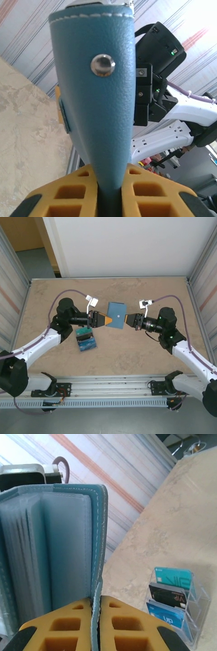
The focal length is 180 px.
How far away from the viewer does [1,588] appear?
0.270 feet

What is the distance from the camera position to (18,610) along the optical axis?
0.093 meters

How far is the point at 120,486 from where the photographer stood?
78.5 cm

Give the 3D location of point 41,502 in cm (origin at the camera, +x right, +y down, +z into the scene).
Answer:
(-3.5, -2.1, 9.1)

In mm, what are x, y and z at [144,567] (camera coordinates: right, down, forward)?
(110, 76, 550)

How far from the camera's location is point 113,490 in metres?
0.778

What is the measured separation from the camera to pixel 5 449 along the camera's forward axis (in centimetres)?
61.5

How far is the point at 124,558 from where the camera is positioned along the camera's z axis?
67.1 centimetres

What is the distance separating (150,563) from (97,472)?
1.445 feet

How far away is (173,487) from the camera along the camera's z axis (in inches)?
27.36

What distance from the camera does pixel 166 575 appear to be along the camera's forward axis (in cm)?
37.7

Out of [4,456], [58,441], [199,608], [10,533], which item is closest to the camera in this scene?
[10,533]

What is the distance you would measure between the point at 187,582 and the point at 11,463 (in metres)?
0.691

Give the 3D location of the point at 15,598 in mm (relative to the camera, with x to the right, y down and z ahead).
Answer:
(-49, 30, 90)

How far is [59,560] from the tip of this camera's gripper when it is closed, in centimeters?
3.2

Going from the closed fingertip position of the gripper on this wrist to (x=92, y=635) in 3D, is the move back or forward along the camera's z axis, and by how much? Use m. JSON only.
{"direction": "back", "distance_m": 0.035}

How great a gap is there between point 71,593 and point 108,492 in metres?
0.716

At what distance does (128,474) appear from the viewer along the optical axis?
0.784 meters

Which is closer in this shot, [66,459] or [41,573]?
[41,573]

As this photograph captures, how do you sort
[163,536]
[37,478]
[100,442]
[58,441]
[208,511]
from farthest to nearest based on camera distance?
[100,442] → [58,441] → [163,536] → [208,511] → [37,478]

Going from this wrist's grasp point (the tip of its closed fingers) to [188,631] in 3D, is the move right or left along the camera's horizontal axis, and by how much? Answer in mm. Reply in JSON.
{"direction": "right", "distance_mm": 144}

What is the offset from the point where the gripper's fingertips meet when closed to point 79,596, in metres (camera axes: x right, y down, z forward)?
(-0.010, -0.003, 0.006)

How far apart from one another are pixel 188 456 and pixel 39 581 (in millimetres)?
823

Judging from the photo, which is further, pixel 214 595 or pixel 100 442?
pixel 100 442

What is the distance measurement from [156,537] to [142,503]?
11.62 inches

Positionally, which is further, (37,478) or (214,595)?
(214,595)

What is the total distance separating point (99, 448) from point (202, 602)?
2.145 ft
